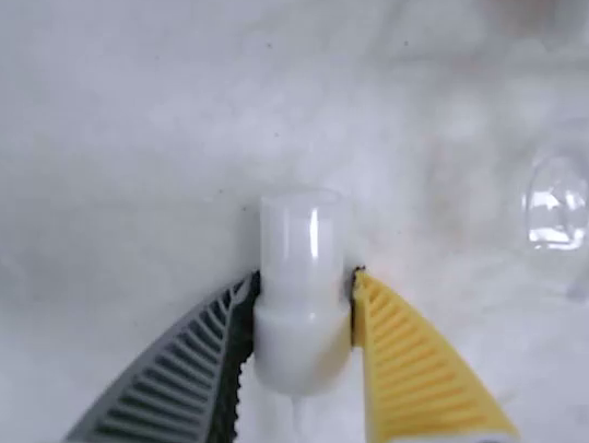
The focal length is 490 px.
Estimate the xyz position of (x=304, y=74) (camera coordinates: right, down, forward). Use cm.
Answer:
(0.3, -3.8, 12.7)

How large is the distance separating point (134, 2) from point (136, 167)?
0.041m

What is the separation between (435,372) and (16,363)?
4.91 inches

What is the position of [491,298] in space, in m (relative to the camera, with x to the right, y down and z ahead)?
(0.057, 0.022, 0.142)

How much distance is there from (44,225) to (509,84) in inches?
5.15

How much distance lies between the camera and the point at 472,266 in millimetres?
139

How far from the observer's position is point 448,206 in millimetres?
136

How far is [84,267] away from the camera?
0.475 ft

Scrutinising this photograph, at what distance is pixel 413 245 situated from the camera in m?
0.140

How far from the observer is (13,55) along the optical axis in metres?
0.125

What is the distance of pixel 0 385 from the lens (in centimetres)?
15.4

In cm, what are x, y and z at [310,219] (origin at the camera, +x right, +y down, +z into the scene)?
(0.4, 0.0, 11.1)

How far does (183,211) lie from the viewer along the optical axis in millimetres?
138

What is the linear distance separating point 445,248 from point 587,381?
6.2cm

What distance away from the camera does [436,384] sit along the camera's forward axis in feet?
0.309

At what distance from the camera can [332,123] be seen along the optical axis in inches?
5.12

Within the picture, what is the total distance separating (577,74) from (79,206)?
134 mm

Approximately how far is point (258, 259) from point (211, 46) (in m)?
0.059
